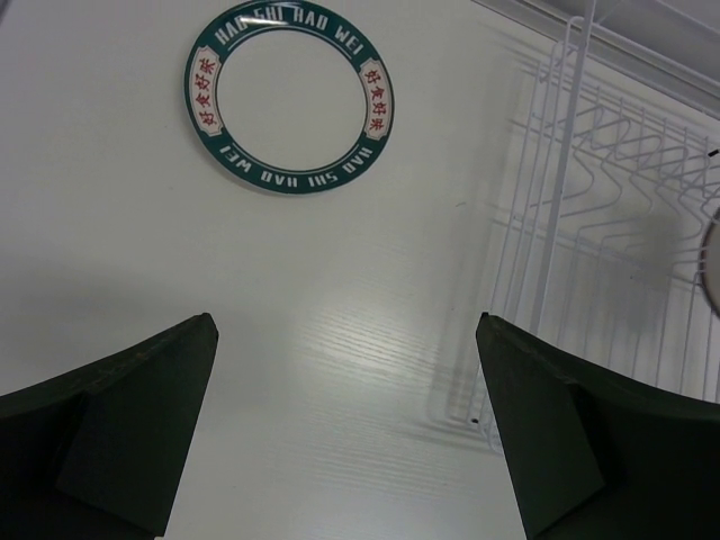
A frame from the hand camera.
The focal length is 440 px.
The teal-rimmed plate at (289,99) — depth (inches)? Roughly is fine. 15 inches, roughly.
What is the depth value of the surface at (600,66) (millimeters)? 497 millimeters or so.
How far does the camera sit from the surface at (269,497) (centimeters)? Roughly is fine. The camera is 35 centimeters from the surface at (269,497).
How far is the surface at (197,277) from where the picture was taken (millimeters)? The surface at (197,277) sits about 358 millimeters away.
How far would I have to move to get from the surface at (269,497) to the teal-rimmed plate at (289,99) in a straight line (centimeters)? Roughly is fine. Roughly 34 centimeters.
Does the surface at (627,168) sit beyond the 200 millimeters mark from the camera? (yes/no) Yes
